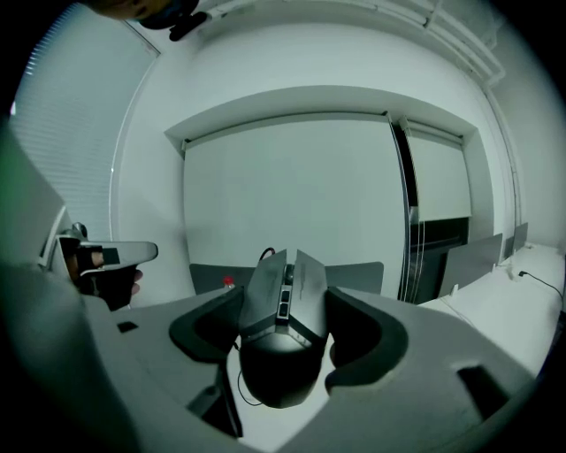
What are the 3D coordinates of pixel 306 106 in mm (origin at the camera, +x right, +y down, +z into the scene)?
(114, -590, 540)

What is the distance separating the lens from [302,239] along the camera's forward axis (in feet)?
2.00

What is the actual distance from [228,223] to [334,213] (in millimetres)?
526

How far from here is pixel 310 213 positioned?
59.9cm

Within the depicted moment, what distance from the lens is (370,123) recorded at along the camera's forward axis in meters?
0.53

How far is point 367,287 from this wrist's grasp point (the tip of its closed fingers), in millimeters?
453

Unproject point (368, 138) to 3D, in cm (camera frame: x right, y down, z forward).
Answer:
(42.4, -42.6, 53.5)

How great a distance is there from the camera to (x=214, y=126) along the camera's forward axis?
24.49 inches

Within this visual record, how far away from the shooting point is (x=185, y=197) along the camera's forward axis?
0.70m

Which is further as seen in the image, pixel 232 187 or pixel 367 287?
pixel 232 187

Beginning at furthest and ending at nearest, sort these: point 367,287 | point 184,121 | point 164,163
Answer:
point 164,163, point 184,121, point 367,287

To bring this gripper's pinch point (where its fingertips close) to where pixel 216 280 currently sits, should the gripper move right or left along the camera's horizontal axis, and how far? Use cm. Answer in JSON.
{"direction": "left", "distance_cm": 27.3}

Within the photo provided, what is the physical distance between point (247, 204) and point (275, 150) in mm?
301

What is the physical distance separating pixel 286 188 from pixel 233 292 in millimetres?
564

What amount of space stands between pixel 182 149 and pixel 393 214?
1.28 m

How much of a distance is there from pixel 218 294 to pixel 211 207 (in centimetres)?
69.9

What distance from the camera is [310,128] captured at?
0.57 metres

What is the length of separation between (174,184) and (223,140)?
40.8 centimetres

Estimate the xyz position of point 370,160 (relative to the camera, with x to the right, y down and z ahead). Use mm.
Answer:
(422, -304, 542)

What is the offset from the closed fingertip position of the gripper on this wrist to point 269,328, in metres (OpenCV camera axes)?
(-0.003, 0.020, -0.029)

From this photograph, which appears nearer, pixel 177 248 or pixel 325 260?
pixel 325 260

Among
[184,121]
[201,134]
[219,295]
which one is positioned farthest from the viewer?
[201,134]

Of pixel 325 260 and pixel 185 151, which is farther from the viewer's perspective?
pixel 185 151

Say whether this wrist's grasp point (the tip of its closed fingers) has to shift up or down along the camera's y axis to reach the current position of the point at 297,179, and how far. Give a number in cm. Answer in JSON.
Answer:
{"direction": "up", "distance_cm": 25.9}

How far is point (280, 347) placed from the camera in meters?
0.07

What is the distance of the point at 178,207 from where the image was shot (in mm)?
704

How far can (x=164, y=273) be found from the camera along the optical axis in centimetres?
56.0
